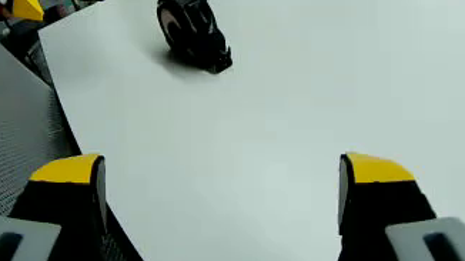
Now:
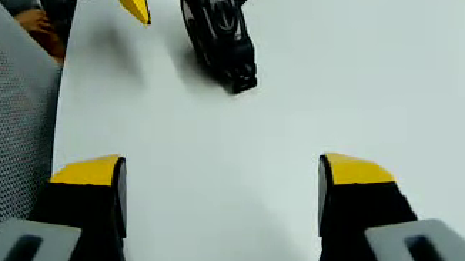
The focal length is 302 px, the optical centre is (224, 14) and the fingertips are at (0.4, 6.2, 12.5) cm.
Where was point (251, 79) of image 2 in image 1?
[228, 60]
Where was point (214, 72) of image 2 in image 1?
[196, 61]
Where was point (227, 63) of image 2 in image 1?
[207, 51]
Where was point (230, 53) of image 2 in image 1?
[209, 43]
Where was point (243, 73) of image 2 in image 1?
[221, 56]
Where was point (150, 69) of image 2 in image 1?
[138, 70]
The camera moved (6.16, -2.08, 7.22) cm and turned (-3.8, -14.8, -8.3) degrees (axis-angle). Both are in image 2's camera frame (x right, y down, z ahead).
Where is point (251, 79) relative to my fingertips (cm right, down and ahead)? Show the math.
Same point in image 1: (228, 60)
Lens distortion: small
Corrected for the turn = (228, 60) rotated by (3.8, 14.8, 8.3) degrees = (302, 47)
Disparity in x = 302 − 251 = 51 px
Pixels from centre = 302 − 224 = 78 px
Depth = (focal length × move right − pixels from centre × move ahead) / disparity = (302 × 6.16 − 78 × 7.22) / 51 = (1860.32 − 563.16) / 51 = 1297.16 / 51 = 25.4 cm
Right of the camera = (x − centre x) × depth / focal length = (251 − 224) × 25.4 / 302 = 2.3 cm
Down from the camera = (y − centre y) × depth / focal length = (79 − 14) × 25.4 / 302 = 5.5 cm
Offset = (right, down, depth) − fingertips = (2.3, 5.5, 25.4) − (0.4, 6.2, 12.5) = (1.9, -0.7, 12.9) cm
Would the fingertips close on that exact spot? no
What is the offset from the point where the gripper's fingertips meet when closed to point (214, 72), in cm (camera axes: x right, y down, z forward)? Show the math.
Same point in image 1: (196, 61)
Lens distortion: small
Corrected for the turn = (196, 61) rotated by (3.8, 14.8, 8.3) degrees = (269, 42)
Disparity in x = 269 − 214 = 55 px
Pixels from centre = 269 − 224 = 45 px
Depth = (focal length × move right − pixels from centre × move ahead) / disparity = (302 × 6.16 − 45 × 7.22) / 55 = (1860.32 − 324.9) / 55 = 1535.42 / 55 = 27.9 cm
Right of the camera = (x − centre x) × depth / focal length = (214 − 224) × 27.9 / 302 = -0.9 cm
Down from the camera = (y − centre y) × depth / focal length = (72 − 14) × 27.9 / 302 = 5.4 cm
Offset = (right, down, depth) − fingertips = (-0.9, 5.4, 27.9) − (0.4, 6.2, 12.5) = (-1.3, -0.8, 15.4) cm
Would the fingertips close on that exact spot? no
